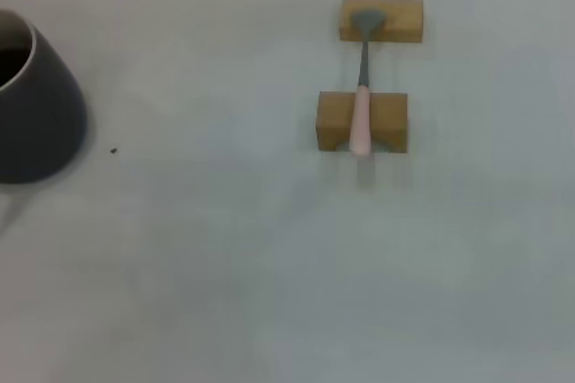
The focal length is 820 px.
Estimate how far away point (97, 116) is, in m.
0.576
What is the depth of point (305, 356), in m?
0.487
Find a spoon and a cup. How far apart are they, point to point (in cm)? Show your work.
Spoon: at (363, 94), depth ≈ 54.4 cm
Cup: at (10, 114), depth ≈ 49.7 cm
Gap in the image plane ≈ 21.3 cm
Depth gap = 54.4 − 49.7 = 4.7 cm
Total distance = √(gap in the image plane² + depth gap²) = √(21.3² + 4.7²) = 21.8 cm
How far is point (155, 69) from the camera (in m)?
0.595
